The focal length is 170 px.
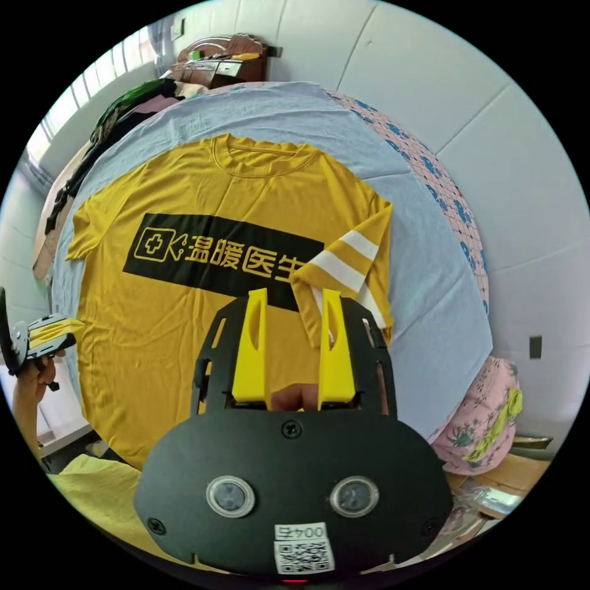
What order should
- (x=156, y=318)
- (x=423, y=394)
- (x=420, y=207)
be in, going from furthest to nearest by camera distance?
1. (x=420, y=207)
2. (x=423, y=394)
3. (x=156, y=318)

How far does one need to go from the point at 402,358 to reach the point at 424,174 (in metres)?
0.55

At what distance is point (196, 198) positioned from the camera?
0.799 feet

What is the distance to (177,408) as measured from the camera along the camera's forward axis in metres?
0.20

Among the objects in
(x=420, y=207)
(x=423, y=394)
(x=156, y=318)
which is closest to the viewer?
(x=156, y=318)

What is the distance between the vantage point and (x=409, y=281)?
28.6 centimetres

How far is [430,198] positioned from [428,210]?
5.8 cm

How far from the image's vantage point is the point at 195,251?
0.765 ft

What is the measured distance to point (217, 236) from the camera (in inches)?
9.46

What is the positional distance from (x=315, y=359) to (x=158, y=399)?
0.882ft

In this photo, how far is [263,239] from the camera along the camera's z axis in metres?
0.25

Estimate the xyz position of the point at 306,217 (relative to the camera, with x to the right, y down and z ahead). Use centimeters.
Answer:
(1.6, -13.6, 26.8)

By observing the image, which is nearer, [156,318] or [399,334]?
[156,318]

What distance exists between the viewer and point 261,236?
0.828 ft

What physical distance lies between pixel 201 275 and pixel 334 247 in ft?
0.67

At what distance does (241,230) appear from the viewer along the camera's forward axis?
24.8 cm

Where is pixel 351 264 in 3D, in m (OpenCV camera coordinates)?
(0.085, -0.052, 0.254)

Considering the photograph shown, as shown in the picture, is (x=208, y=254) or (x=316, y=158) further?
(x=316, y=158)

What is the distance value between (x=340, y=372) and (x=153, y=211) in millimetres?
382

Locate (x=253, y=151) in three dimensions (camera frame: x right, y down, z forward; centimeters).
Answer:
(-8.9, -30.5, 27.3)

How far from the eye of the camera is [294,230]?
262 mm

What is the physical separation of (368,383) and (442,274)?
15.69 inches
